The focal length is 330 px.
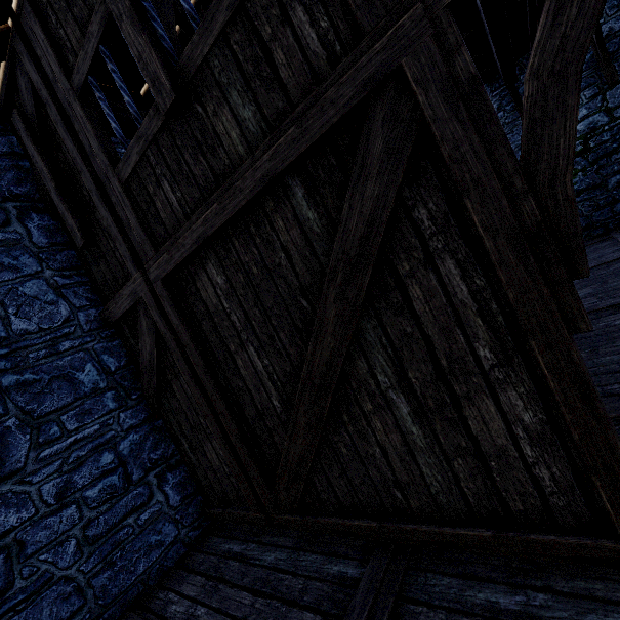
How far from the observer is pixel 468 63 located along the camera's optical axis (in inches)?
57.3

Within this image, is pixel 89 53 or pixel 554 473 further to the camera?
pixel 89 53

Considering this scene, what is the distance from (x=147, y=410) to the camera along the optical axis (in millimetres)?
4263

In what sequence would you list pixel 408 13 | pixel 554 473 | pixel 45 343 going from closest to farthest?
1. pixel 408 13
2. pixel 554 473
3. pixel 45 343

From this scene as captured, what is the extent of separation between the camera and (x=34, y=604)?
302 cm

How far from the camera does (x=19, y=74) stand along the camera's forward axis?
3608 millimetres

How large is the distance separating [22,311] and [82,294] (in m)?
0.63

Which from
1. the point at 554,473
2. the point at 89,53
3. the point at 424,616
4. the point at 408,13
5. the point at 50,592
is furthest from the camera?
the point at 50,592

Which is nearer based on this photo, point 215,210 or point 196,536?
point 215,210

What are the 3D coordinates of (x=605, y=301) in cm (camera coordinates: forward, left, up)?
(520, -473, 13)

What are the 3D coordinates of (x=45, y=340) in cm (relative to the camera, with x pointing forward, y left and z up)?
(375, 300, -35)

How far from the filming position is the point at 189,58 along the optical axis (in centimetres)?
231

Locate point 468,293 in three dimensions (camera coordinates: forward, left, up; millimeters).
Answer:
(1800, -877, 88)

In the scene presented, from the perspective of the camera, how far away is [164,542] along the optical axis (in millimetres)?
3903

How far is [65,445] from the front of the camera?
3560 mm

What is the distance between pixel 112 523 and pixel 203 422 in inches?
56.4

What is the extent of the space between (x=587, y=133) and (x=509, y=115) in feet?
7.45

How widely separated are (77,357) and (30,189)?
2221mm

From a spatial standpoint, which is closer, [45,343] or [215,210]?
[215,210]

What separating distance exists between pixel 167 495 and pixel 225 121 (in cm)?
422

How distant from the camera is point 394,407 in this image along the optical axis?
228cm

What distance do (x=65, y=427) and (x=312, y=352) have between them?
3094mm

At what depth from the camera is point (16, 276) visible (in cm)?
377
